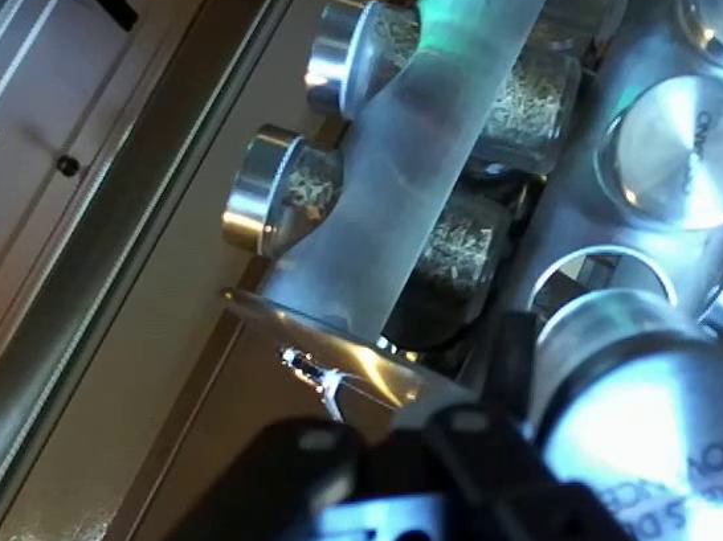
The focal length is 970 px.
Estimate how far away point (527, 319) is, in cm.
15.8
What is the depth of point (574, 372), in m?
0.146
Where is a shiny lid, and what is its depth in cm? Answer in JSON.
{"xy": [682, 151], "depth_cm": 28.5}
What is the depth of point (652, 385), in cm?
14.1
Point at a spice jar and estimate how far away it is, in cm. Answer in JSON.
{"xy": [371, 29], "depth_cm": 33.2}
